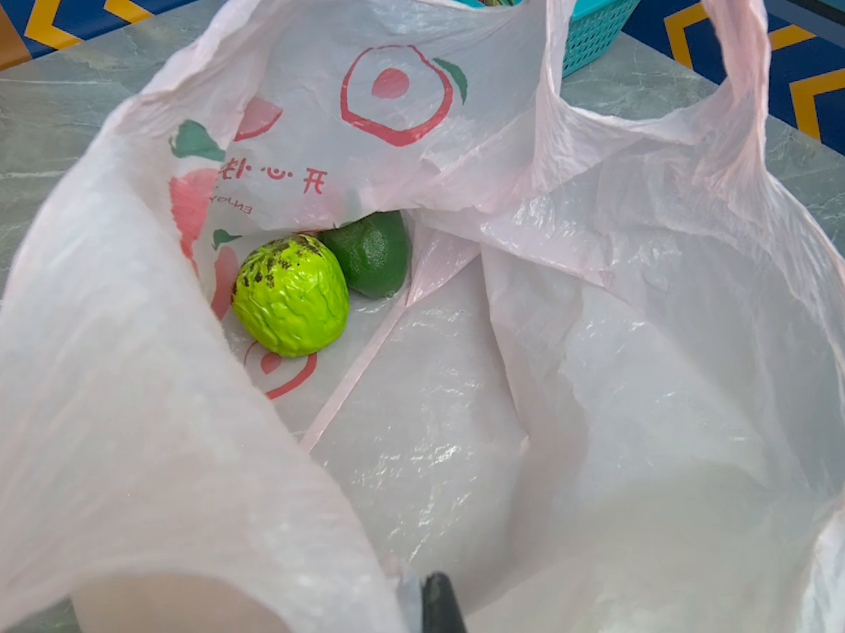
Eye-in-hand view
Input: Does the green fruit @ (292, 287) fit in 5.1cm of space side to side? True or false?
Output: false
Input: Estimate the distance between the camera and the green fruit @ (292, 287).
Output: ~28.6cm
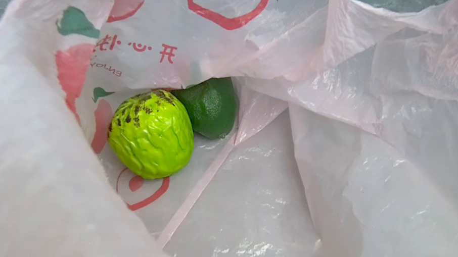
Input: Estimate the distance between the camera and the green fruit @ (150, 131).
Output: ~27.5cm
